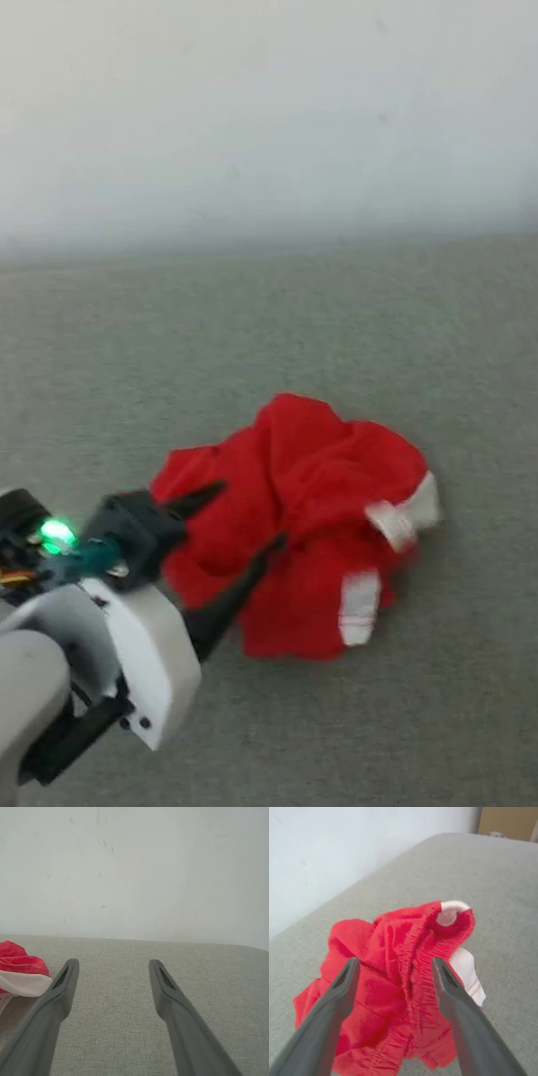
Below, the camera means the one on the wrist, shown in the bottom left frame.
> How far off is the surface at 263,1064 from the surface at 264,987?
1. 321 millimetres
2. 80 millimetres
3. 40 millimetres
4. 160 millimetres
4
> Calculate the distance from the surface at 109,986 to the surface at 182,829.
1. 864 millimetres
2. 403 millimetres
2
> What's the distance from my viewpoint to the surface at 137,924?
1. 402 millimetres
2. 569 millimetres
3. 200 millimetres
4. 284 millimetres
2
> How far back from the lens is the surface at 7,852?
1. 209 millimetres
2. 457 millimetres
2
